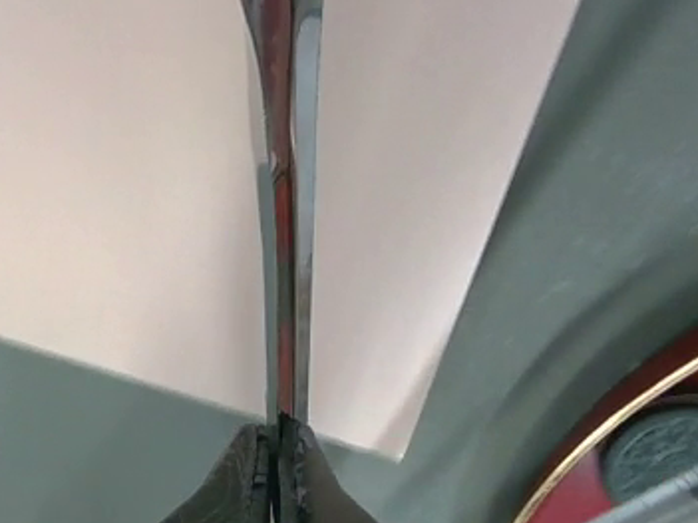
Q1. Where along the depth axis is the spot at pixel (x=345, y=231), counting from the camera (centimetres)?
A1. 20.7 centimetres.

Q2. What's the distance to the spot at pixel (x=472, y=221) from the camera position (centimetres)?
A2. 20.3 centimetres.

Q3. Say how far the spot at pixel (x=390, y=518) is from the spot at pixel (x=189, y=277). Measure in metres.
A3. 0.113 metres.

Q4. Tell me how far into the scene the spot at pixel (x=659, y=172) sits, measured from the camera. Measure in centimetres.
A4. 20.4 centimetres.

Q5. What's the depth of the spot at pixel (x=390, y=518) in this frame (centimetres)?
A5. 26.3 centimetres.

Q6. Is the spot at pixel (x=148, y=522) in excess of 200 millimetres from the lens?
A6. Yes.

